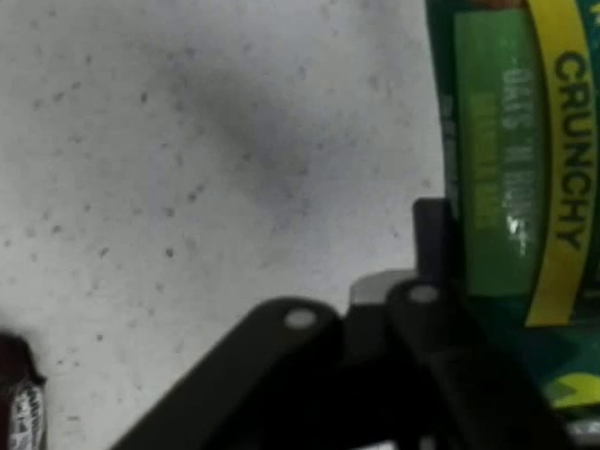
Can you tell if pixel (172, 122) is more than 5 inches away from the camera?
yes
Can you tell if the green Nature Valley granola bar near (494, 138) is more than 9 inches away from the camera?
no
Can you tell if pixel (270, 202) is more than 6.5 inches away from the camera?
yes
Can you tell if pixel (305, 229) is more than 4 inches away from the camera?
yes
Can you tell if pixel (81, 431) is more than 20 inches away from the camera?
no
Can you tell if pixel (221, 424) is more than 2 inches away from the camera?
yes
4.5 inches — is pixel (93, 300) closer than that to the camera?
no
